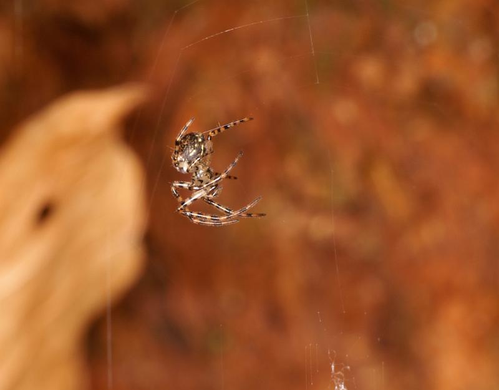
Depth of the spider from the viewer in m? Return JSON. Answer: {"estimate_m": 0.088}
Could you tell me the width of the spider in m? Return JSON. Answer: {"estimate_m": 0.010}
Length of the spider (longest side) in m? Return JSON. Answer: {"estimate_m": 0.014}
